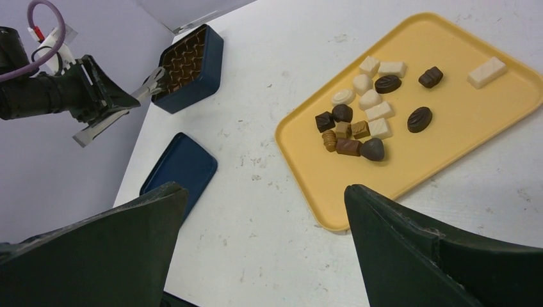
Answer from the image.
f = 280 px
The gap from the gripper tips to the yellow tray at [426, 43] is around 39cm.
Measured from the camera, the cream cube at [380, 128] is 38cm away.
The round cream-white chocolate at [344, 97] sits 32cm from the gripper's fingertips.
Centering the tool tip on the cream cube at [380, 128] calls for a sideways translation of 15cm right.
